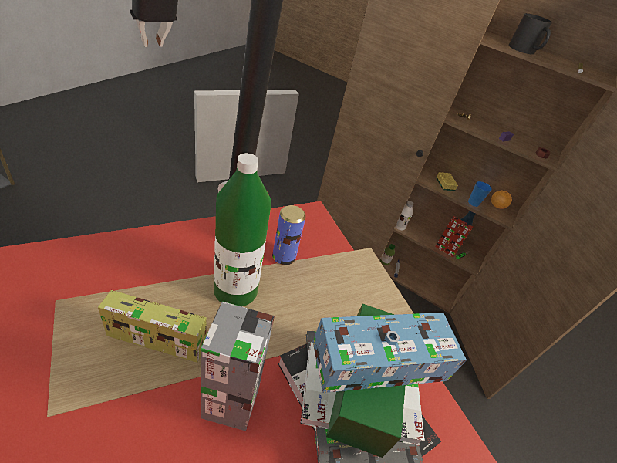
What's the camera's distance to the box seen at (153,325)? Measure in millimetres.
599
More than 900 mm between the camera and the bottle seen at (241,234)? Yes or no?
no
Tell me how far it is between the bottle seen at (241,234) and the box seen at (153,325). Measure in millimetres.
196
